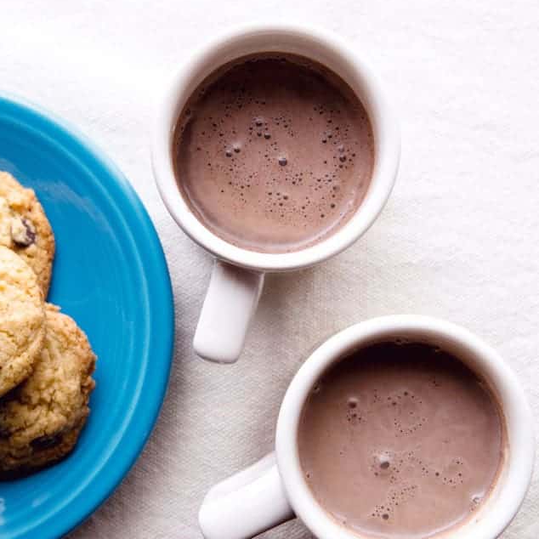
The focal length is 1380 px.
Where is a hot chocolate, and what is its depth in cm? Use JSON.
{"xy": [400, 440], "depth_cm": 48.0}
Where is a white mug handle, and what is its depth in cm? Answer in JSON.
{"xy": [227, 312], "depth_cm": 46.3}
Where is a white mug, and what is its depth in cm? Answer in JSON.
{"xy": [246, 263], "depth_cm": 45.9}
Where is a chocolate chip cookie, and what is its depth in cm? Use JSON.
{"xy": [36, 406], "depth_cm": 50.7}
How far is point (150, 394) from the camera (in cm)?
51.8
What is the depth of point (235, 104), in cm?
48.8
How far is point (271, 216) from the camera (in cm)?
48.5
